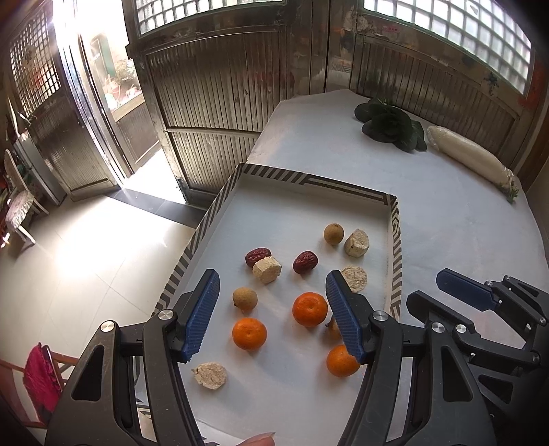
To slide the striped-walled tray near (393, 297) away from the centre of the photo, which side of it should I push, right or left? -> left
Which side of the image centre is crowded by the striped-walled tray near (393, 297), right or left? -> right
